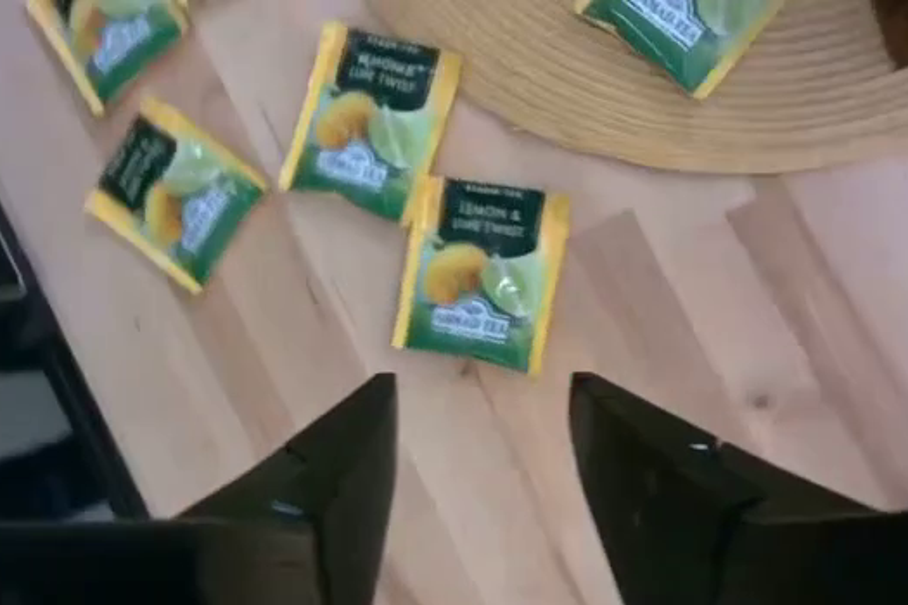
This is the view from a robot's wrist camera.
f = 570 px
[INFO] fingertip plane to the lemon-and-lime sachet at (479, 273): 13.1 centimetres
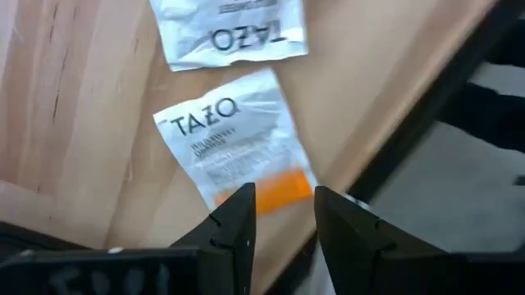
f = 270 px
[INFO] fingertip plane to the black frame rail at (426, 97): 4.7 centimetres
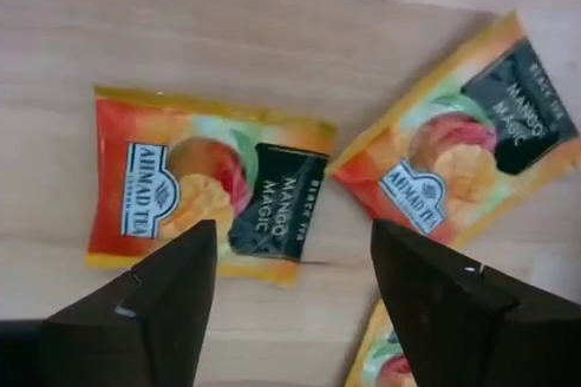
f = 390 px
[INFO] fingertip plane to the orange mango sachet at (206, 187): 2.3 centimetres
